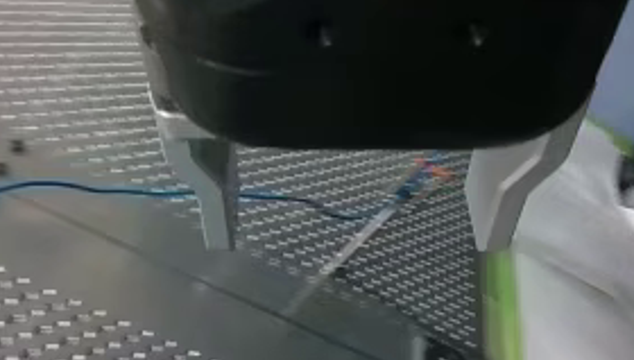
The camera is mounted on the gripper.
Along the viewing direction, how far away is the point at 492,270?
81.0 centimetres
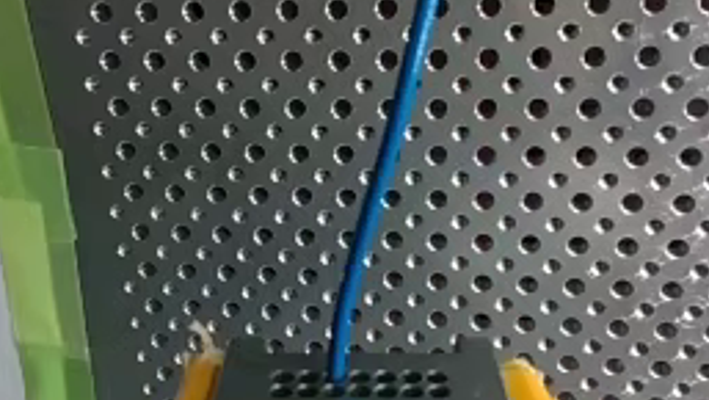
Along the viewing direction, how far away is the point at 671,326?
36.6 centimetres
